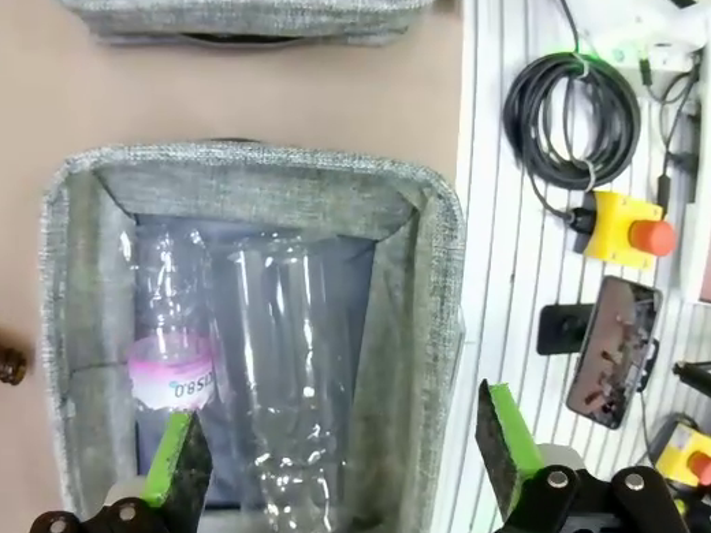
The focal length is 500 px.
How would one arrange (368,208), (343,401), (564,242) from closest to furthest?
(368,208)
(343,401)
(564,242)

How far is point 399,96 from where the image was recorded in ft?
1.072

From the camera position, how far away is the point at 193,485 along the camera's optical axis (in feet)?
0.386

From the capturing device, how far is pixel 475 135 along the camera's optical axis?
483 mm

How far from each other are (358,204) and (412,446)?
15.7 cm

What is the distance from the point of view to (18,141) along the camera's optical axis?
11.30 inches

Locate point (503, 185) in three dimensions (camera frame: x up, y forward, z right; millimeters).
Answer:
(85, 497, 155)

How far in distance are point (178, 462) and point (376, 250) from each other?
0.233 meters

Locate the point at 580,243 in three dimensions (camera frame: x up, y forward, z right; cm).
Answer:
(2.6, 51.6, 25.1)

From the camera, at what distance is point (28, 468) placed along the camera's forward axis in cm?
32.2

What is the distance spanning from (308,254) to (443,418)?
0.136 m

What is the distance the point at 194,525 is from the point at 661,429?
697 millimetres

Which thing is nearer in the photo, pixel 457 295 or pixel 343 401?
pixel 457 295

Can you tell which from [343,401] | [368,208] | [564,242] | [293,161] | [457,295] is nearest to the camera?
[293,161]

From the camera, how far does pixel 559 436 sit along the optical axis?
1.833ft

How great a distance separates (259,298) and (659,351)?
0.535 meters

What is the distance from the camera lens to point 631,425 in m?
0.577

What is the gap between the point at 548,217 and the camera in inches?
20.19

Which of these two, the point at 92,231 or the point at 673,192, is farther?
the point at 673,192

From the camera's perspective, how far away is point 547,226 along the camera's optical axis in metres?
0.513

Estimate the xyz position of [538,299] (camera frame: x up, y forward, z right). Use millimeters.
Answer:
(-36, 525, 203)

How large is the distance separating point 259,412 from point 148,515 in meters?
0.252

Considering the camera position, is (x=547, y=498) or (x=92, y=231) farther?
(x=92, y=231)
